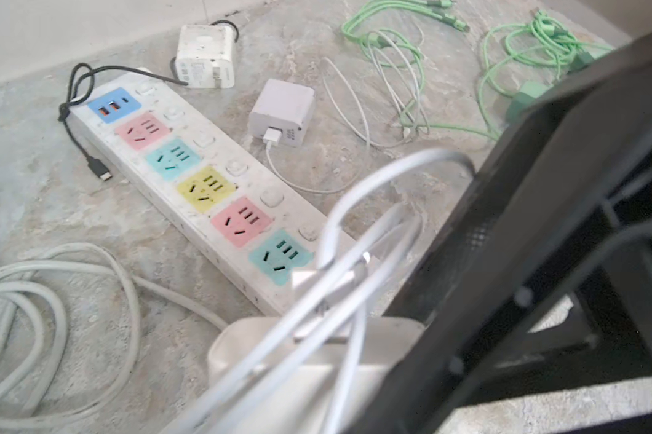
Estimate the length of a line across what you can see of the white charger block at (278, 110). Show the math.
True span ≈ 5.3 cm
Opposite edges: (254, 104), (310, 119)
Apparent span = √((310 - 254)² + (119 - 104)²) = 58 px
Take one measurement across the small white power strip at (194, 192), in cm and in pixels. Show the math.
True span ≈ 8.1 cm
Opposite edges: (169, 220), (239, 146)
Apparent span = √((239 - 169)² + (220 - 146)²) = 102 px
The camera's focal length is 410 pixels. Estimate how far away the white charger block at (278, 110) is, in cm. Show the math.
Distance = focal length · true span / apparent span = 410 · 5.3 / 58 = 37.5 cm
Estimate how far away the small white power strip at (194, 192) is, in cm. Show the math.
Distance = focal length · true span / apparent span = 410 · 8.1 / 102 = 32.6 cm
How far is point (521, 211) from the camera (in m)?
0.067
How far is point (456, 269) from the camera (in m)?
0.101
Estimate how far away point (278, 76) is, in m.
0.451
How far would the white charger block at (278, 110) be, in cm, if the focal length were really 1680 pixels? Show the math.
Distance = focal length · true span / apparent span = 1680 · 5.3 / 58 = 153.5 cm
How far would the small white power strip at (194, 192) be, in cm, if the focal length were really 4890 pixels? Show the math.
Distance = focal length · true span / apparent span = 4890 · 8.1 / 102 = 388.3 cm
